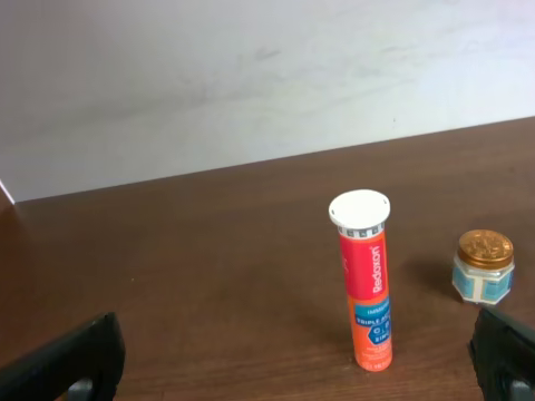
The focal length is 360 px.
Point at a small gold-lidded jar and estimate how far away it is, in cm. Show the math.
Position in the image: (484, 265)
Edges: (480, 302), (487, 229)
Size in the image = √((487 - 480)² + (302 - 229)²) = 73 px
Real size ≈ 5.9 cm
Distance from the camera = focal length · real size / size in the image = 360 · 5.9 / 73 = 29.1 cm
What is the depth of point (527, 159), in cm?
48.5
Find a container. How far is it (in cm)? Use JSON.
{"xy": [360, 206], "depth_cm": 20.1}
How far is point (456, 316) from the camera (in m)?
0.29
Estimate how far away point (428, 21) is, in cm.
53.4
